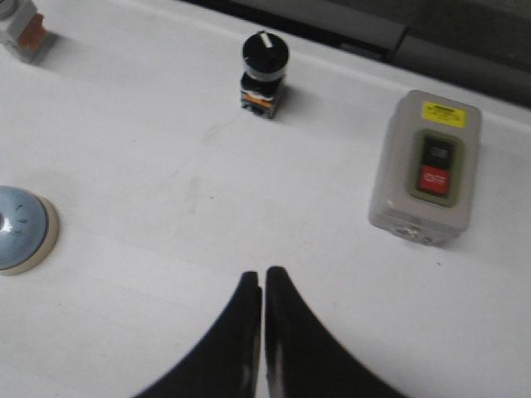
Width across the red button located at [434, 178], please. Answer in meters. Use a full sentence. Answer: The width of the red button located at [434, 178] is 0.020 meters.
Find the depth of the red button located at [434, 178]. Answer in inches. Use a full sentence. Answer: Along the camera's viewing axis, the red button located at [434, 178] is 11.1 inches out.
